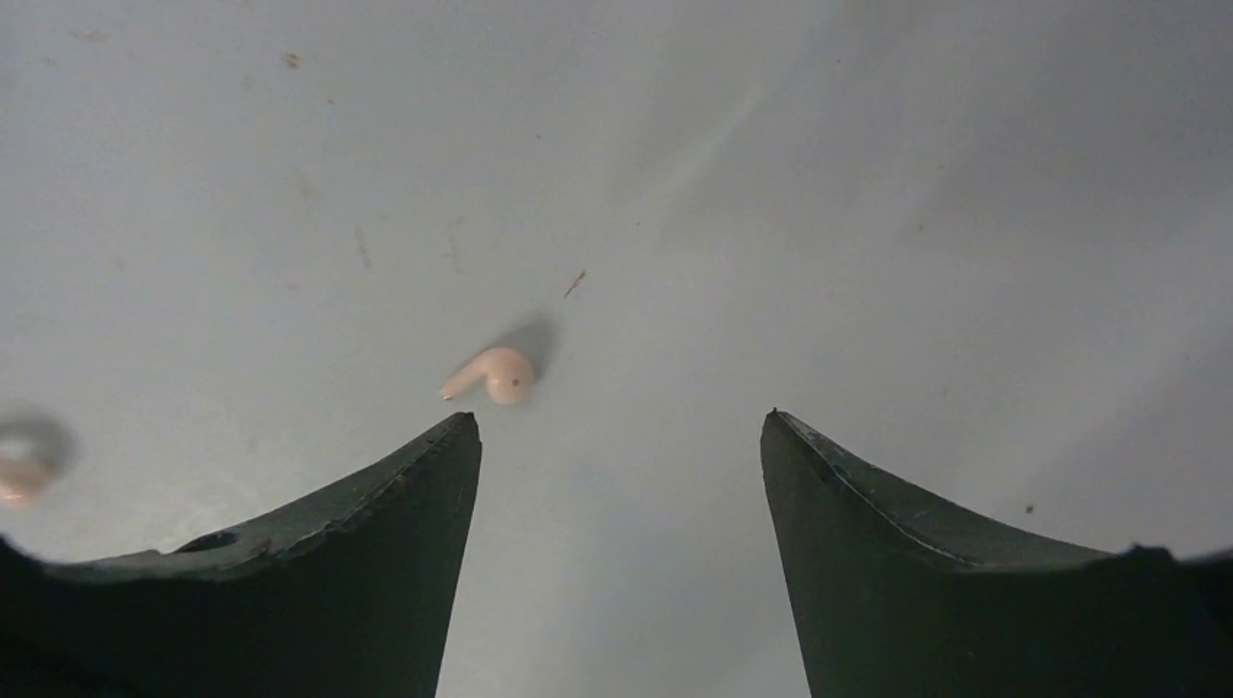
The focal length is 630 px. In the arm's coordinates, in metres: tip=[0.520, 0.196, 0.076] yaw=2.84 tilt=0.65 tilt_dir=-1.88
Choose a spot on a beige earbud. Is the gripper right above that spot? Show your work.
Beige earbud: at (502, 367)
Where the gripper would land: (619, 362)
Offset right in the picture ≈ -0.038 m
Offset up in the picture ≈ -0.001 m
Picture right, in the arm's axes = (cos(yaw), sin(yaw)) = (cos(2.84), sin(2.84)) = (-0.955, 0.297)
Picture up, in the arm's axes = (-sin(yaw), cos(yaw)) = (-0.297, -0.955)
Move = offset right * picture right + offset up * picture up = -0.038 * (-0.955, 0.297) + (-0.001) * (-0.297, -0.955) = (0.037, -0.010) m
New position = tip + move = (0.520, 0.196) + (0.037, -0.010) = (0.557, 0.186) m
Length of the move = sqrt(0.037^2 + (-0.010)^2) = 0.038 m
Lined up (within 0.02 m)? 0.038 >= 0.02, so no
